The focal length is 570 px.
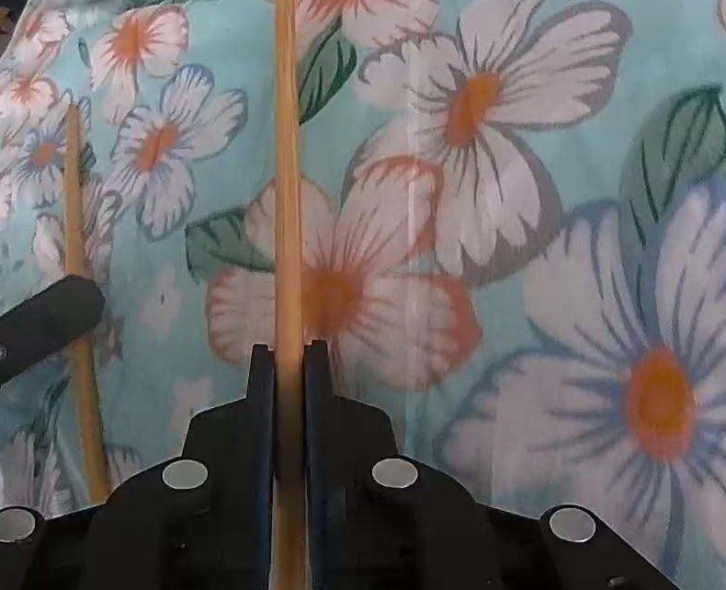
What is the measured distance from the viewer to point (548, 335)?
0.096 meters

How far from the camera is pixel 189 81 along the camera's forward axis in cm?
17.9

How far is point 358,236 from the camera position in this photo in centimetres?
12.5

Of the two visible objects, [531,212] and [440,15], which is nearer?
[531,212]

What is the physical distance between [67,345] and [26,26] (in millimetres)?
283

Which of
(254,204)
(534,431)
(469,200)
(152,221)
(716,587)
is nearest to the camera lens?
(716,587)

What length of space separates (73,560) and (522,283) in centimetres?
8.7

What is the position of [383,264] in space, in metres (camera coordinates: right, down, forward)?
(0.004, -0.006, 0.119)

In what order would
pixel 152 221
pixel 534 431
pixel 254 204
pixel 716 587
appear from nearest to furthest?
pixel 716 587 → pixel 534 431 → pixel 254 204 → pixel 152 221

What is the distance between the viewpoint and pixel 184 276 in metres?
0.151

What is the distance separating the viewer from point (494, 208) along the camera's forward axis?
109 millimetres

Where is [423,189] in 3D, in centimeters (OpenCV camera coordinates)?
(1.3, -2.2, 12.0)

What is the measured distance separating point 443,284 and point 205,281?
67 mm

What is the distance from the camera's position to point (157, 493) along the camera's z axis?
7.2 centimetres

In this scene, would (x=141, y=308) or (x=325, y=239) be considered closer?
(x=325, y=239)

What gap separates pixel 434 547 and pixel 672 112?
86mm

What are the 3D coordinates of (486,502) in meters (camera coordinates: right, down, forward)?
(0.022, 0.036, 0.092)

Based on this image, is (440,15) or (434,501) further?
(440,15)

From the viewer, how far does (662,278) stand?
0.286ft

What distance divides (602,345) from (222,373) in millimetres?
86

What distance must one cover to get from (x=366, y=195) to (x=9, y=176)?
0.215 m

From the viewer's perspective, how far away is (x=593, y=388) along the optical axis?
89mm

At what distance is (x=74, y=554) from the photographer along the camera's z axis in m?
0.066
